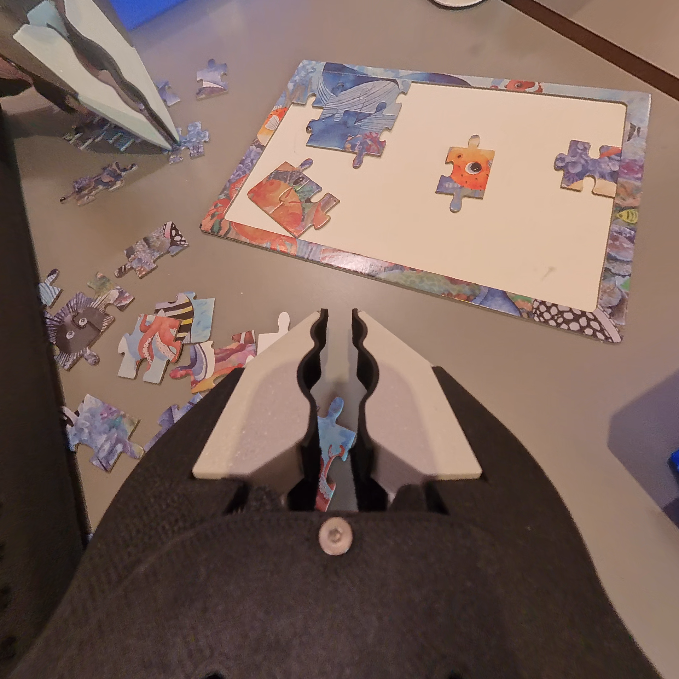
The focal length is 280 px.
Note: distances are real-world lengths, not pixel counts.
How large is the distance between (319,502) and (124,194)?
0.306m

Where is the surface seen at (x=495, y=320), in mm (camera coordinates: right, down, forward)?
(98, -12, 179)

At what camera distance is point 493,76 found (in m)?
0.249

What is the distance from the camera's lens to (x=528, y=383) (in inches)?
6.50

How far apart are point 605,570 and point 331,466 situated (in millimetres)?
138

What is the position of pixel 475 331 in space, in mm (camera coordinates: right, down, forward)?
(86, -5, 179)

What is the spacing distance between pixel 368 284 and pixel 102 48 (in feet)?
0.916

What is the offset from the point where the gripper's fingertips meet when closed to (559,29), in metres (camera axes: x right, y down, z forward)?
(0.199, -0.266, 0.106)

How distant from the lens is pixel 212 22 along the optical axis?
13.21 inches

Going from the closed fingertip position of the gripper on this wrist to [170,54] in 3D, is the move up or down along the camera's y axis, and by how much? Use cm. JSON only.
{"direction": "up", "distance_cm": 30.9}

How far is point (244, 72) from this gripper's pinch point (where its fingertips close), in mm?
316

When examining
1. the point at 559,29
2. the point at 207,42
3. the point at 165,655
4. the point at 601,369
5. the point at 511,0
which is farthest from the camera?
the point at 207,42

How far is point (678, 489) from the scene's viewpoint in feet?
0.461

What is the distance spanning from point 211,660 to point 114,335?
0.770 ft

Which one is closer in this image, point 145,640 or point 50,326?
point 145,640

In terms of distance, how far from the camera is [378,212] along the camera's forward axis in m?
0.218

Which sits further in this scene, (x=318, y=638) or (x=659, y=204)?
(x=659, y=204)

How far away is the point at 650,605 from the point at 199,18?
24.72 inches

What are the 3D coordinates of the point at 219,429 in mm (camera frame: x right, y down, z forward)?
(-31, 23, 72)

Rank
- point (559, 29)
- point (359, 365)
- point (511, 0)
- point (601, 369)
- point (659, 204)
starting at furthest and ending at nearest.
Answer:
point (511, 0) > point (559, 29) > point (659, 204) > point (601, 369) > point (359, 365)

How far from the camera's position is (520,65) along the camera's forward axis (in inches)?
9.80

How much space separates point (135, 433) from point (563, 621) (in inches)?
8.66

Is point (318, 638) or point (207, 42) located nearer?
point (318, 638)

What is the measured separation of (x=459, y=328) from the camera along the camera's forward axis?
181 mm

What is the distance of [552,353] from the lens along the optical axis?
16.9 cm

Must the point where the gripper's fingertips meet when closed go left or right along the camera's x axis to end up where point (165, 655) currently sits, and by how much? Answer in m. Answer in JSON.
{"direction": "left", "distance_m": 0.023}

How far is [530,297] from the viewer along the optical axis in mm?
181
